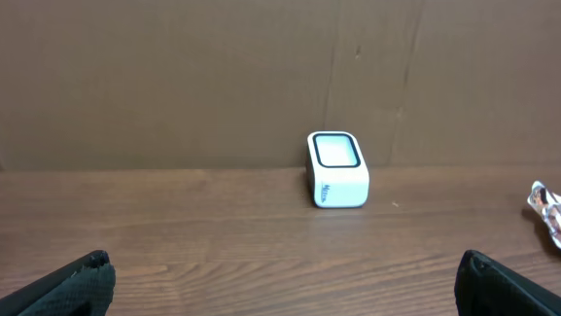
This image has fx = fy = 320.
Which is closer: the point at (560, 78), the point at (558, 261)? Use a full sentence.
The point at (560, 78) and the point at (558, 261) differ in depth, and the closer of them is the point at (558, 261).
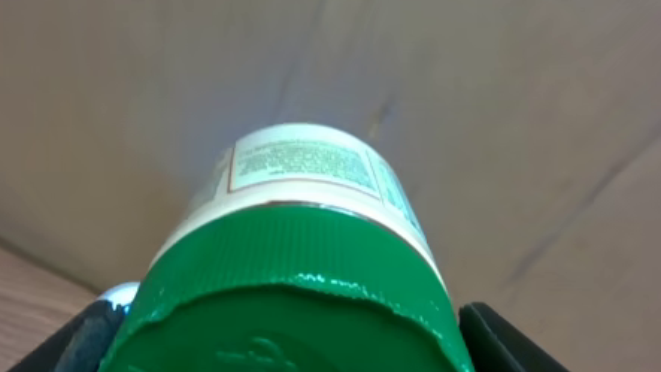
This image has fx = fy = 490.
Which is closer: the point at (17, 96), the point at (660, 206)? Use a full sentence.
The point at (17, 96) and the point at (660, 206) differ in depth, and the closer of them is the point at (660, 206).
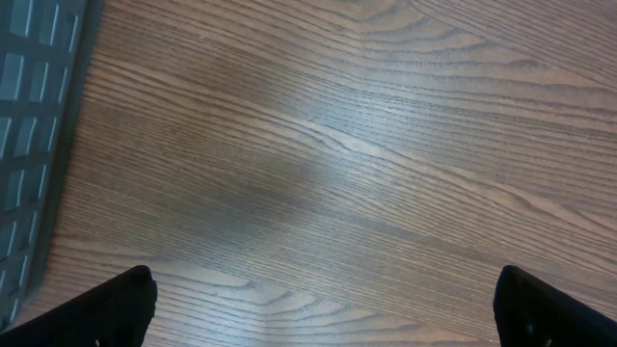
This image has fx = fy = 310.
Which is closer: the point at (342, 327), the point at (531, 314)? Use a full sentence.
The point at (342, 327) and the point at (531, 314) differ in depth, and the closer of them is the point at (531, 314).
